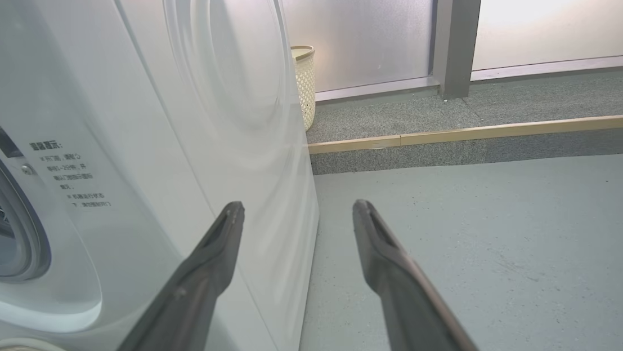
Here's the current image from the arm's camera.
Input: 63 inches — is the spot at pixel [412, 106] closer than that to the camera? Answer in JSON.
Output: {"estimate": true}
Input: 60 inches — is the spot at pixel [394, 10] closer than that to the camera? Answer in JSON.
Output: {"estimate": true}
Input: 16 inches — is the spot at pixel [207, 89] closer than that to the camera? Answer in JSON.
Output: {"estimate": true}
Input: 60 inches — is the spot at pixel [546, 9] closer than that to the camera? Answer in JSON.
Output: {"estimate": true}
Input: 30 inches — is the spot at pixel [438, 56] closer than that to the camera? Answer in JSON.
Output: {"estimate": false}
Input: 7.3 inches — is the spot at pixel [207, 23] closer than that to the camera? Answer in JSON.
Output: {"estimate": false}
